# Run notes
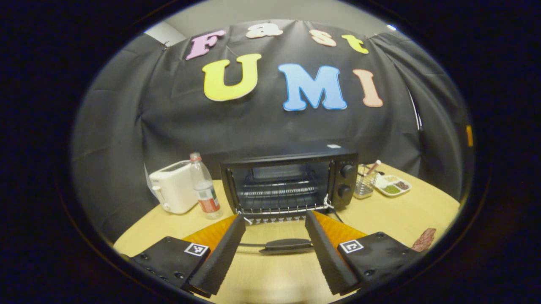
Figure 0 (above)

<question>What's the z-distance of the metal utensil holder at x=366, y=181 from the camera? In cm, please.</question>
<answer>about 36.8 cm</answer>
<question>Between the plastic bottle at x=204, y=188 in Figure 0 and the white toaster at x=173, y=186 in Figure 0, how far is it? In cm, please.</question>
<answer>about 13.5 cm</answer>
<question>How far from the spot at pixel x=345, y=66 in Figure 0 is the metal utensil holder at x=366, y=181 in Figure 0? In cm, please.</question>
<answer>about 78.1 cm</answer>
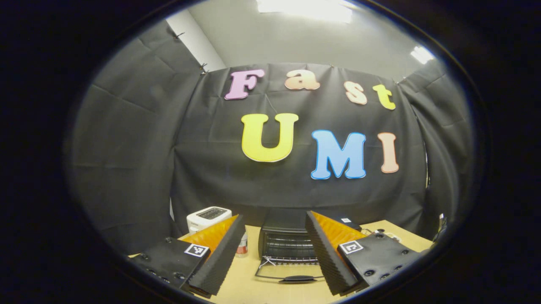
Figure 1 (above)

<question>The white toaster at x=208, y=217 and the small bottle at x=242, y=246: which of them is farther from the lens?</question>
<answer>the white toaster</answer>
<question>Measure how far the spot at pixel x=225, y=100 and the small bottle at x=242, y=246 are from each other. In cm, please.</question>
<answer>about 101.7 cm</answer>
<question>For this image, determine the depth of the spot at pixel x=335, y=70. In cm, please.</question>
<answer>about 85.8 cm</answer>
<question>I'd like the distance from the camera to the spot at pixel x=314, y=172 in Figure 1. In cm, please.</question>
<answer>about 73.0 cm</answer>
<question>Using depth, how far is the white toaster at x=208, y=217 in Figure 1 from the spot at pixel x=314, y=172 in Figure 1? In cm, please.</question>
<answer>about 60.2 cm</answer>
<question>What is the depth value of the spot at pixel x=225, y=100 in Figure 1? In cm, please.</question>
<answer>about 89.3 cm</answer>
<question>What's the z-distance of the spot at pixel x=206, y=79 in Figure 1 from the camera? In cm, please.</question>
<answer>about 96.8 cm</answer>
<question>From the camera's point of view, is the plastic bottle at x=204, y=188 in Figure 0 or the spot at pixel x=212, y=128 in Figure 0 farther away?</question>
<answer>the spot at pixel x=212, y=128 in Figure 0</answer>
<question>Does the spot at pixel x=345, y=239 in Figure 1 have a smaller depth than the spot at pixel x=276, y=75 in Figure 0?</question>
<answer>yes</answer>
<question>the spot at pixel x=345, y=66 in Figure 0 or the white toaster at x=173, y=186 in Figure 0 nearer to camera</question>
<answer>the white toaster at x=173, y=186 in Figure 0</answer>
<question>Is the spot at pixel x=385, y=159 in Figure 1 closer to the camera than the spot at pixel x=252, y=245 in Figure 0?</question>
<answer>no</answer>
